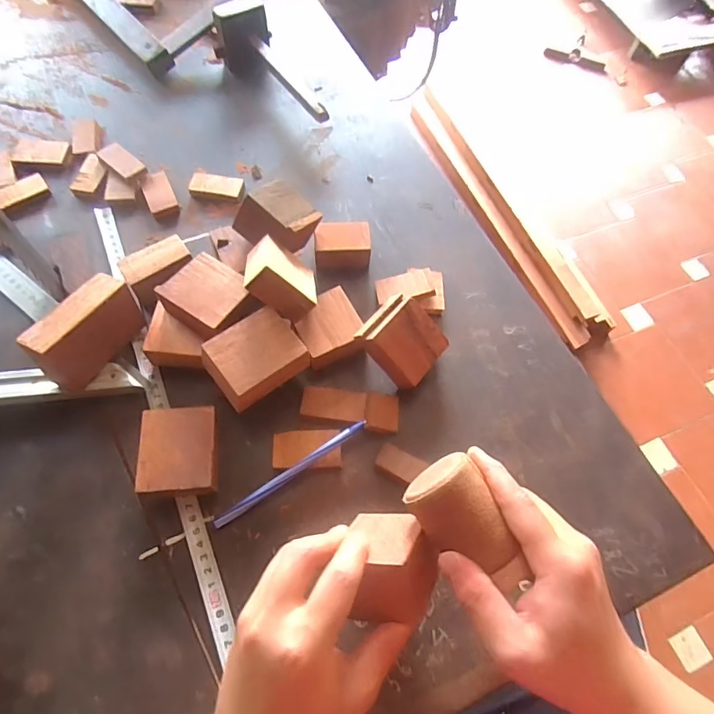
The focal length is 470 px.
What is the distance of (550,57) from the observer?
2162 mm

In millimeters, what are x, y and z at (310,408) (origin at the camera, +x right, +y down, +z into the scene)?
(-39, 44, 398)

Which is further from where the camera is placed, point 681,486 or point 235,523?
point 681,486

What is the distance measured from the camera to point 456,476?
0.925 ft

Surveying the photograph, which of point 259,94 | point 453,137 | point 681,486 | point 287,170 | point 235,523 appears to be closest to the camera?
point 235,523

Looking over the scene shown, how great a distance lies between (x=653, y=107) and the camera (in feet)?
6.676

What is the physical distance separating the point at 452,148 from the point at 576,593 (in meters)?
1.745

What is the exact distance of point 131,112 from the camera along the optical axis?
0.567 meters

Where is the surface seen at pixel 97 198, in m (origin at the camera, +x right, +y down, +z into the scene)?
(-0.274, -0.167, 0.496)

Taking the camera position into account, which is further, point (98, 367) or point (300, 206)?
point (300, 206)

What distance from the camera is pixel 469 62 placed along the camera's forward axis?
7.578ft

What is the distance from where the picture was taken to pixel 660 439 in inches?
51.83

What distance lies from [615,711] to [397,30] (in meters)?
1.557

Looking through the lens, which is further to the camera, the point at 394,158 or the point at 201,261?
the point at 394,158

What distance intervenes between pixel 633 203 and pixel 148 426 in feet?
6.630

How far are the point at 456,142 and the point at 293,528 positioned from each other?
1.706 metres

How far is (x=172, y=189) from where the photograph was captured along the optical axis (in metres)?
0.509

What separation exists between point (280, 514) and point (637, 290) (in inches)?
65.49

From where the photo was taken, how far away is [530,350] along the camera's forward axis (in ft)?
1.442

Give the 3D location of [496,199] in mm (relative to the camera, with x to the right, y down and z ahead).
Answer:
(479, -541, 1618)

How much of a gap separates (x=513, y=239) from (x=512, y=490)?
4.489 feet

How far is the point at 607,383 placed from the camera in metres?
1.386

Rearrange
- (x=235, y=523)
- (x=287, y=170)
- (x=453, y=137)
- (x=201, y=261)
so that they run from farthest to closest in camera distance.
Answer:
(x=453, y=137)
(x=287, y=170)
(x=201, y=261)
(x=235, y=523)
